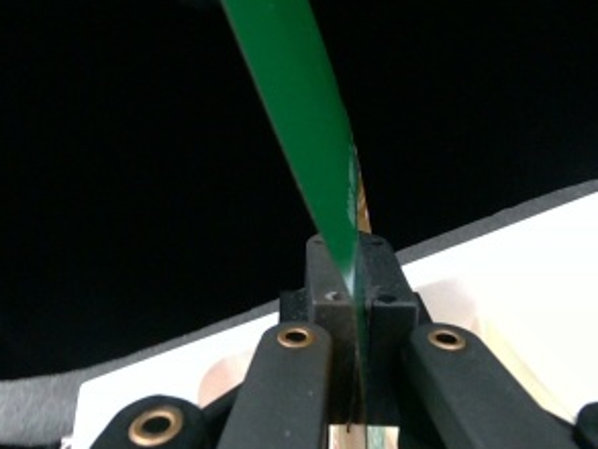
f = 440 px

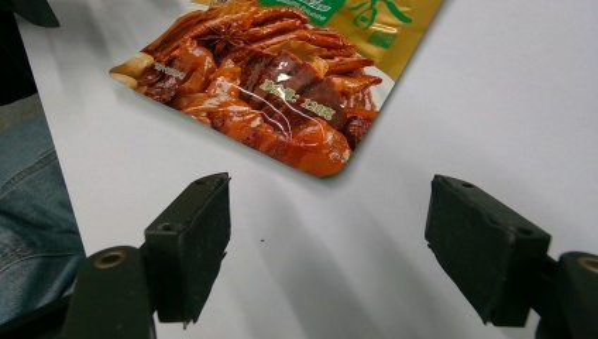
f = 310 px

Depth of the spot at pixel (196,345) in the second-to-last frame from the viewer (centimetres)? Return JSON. {"result_cm": 37.8}
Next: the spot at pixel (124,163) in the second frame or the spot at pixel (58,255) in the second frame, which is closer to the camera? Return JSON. {"result": "spot at pixel (124,163) in the second frame"}
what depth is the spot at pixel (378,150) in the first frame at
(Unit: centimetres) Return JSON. {"result_cm": 93.0}
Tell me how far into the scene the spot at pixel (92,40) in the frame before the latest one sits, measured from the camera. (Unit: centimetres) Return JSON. {"result_cm": 73.5}
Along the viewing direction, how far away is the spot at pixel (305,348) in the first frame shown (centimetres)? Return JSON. {"result_cm": 6.9}
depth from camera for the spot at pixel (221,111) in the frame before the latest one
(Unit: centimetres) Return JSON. {"result_cm": 81.9}
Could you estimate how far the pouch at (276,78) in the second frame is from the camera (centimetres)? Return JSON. {"result_cm": 17.0}
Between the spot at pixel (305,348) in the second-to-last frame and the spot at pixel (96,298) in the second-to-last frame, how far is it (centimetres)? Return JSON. {"result_cm": 106.4}
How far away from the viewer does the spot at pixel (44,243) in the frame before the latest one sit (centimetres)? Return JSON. {"result_cm": 91.9}
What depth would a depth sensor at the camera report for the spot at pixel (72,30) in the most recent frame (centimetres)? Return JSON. {"result_cm": 25.5}
